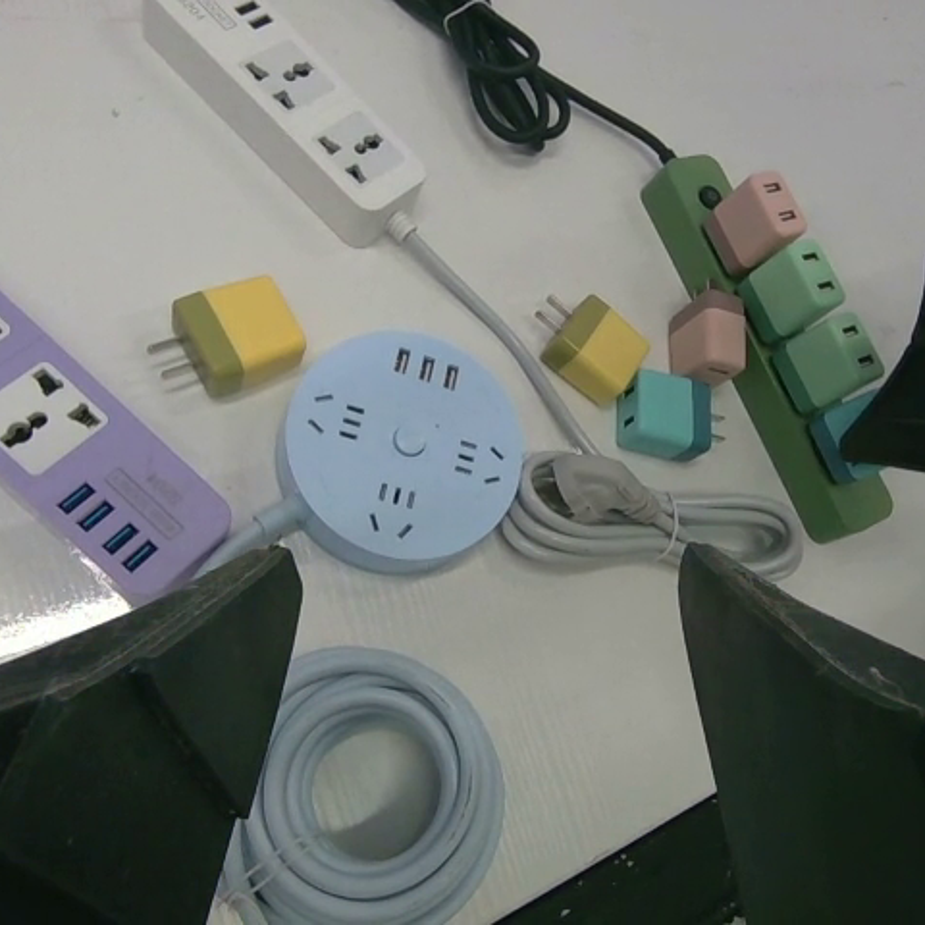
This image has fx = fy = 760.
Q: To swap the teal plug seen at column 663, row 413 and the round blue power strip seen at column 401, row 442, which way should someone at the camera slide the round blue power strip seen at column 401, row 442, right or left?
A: Right.
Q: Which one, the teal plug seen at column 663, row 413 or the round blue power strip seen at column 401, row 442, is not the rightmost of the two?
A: The round blue power strip.
